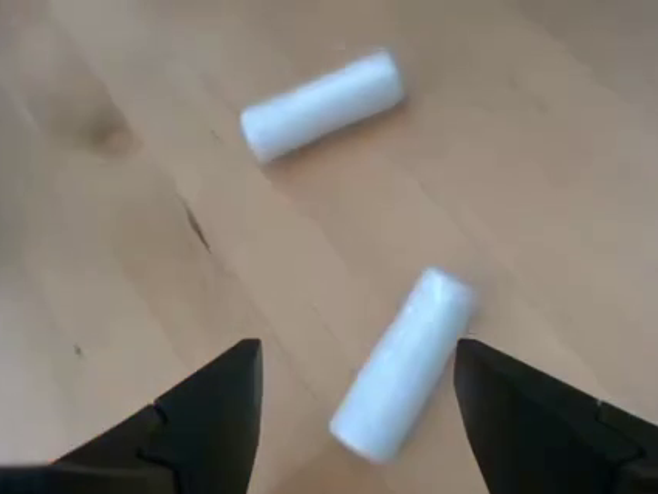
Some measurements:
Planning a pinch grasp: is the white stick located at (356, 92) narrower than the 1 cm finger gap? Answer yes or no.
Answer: no
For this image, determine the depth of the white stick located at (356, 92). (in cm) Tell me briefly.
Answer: Around 22.7 cm.
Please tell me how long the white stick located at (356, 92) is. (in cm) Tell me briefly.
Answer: It comes to about 7.6 cm.
